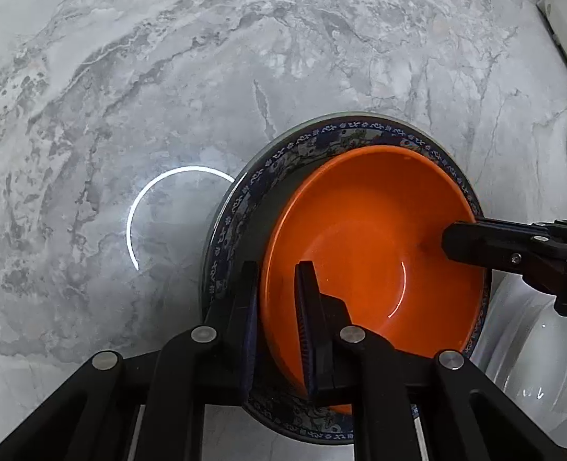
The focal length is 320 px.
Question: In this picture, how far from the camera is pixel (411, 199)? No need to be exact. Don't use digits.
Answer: one hundred forty-eight millimetres

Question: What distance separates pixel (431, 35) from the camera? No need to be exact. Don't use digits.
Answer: two hundred twenty-four millimetres

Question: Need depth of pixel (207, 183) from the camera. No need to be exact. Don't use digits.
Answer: one hundred sixty-one millimetres

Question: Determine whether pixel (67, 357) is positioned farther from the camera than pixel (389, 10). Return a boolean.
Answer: false

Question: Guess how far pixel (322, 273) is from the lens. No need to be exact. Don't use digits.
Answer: one hundred forty-nine millimetres

